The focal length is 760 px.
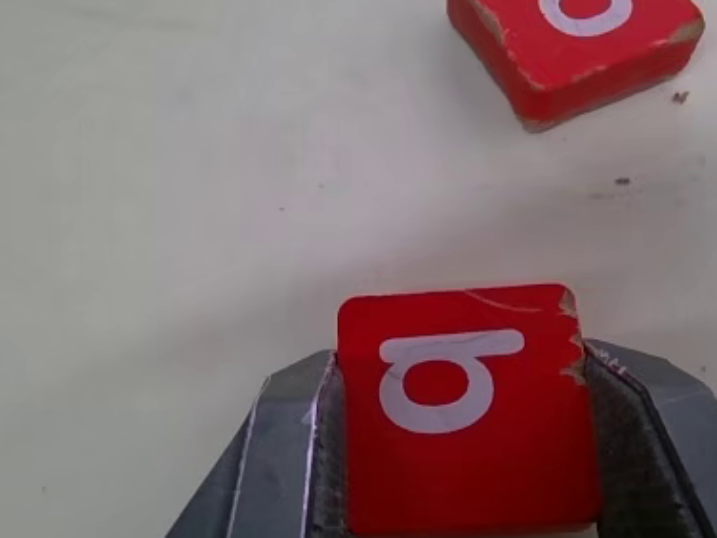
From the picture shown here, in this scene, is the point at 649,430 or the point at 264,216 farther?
the point at 264,216

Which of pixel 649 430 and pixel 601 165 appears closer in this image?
pixel 649 430

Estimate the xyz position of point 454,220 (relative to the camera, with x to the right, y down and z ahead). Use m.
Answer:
(0.016, -0.008, 0.124)

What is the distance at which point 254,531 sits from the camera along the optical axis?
64 mm

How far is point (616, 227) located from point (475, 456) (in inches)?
1.98

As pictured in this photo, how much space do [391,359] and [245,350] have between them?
0.030 metres

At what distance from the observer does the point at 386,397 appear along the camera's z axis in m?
0.096

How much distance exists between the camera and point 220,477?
70mm

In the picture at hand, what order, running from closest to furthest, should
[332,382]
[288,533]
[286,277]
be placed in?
[288,533] → [332,382] → [286,277]

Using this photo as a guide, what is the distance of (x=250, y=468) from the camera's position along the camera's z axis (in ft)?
0.230

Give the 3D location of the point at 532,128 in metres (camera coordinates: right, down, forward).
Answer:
(0.029, -0.023, 0.128)

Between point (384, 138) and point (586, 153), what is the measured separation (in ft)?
0.113

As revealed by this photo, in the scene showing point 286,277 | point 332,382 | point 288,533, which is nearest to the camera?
point 288,533

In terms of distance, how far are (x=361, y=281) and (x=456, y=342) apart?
28 mm

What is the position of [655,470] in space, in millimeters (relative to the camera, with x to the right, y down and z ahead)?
(28, 19, 68)

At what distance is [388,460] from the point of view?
9.2 cm

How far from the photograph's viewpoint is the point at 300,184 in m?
0.131

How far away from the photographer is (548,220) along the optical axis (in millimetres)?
122

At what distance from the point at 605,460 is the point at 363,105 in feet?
0.254

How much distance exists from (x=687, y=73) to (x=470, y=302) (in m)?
0.065

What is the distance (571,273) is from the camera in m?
0.118

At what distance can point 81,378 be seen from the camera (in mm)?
117

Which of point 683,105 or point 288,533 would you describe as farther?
point 683,105
